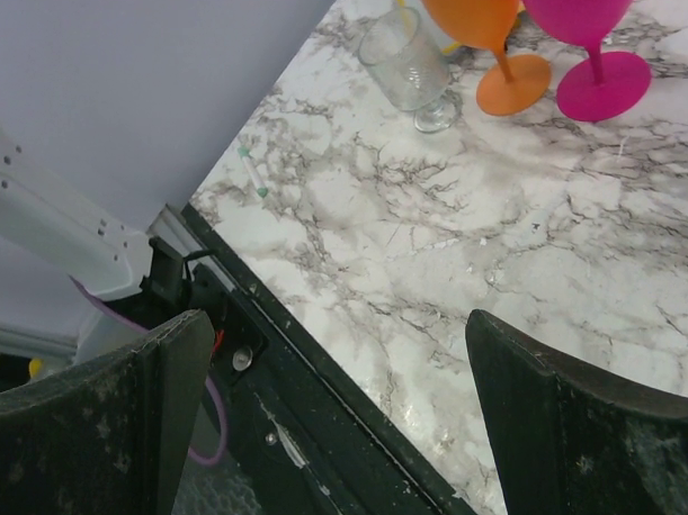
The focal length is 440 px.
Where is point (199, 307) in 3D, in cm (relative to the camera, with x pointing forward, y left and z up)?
(52.1, 16.9, -5.9)

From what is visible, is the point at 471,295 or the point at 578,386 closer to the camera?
the point at 578,386

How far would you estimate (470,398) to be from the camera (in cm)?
35.0

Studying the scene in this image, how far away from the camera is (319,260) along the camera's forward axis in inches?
20.01

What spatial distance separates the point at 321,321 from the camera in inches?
18.52

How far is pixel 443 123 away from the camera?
48.0 centimetres

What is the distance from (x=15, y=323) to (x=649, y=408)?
2.798ft

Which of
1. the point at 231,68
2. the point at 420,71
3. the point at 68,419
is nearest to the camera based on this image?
the point at 68,419

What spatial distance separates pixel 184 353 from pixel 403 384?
0.29 m

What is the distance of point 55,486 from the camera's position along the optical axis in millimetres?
74

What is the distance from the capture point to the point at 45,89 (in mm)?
596

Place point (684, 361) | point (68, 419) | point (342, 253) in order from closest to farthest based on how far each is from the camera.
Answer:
point (68, 419) → point (684, 361) → point (342, 253)

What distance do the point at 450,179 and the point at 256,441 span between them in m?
0.34

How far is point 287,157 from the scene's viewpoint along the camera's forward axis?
623mm

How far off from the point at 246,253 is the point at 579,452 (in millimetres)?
545

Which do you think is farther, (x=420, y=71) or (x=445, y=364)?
(x=420, y=71)

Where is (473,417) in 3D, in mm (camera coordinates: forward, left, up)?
(342, -102, -127)

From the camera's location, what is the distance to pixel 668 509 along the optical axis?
57mm

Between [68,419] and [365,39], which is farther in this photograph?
[365,39]

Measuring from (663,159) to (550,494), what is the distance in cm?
34.9

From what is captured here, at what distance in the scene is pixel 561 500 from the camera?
0.08 m

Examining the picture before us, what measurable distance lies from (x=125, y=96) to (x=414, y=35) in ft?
1.53

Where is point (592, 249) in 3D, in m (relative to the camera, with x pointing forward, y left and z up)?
(0.341, -0.196, 0.007)
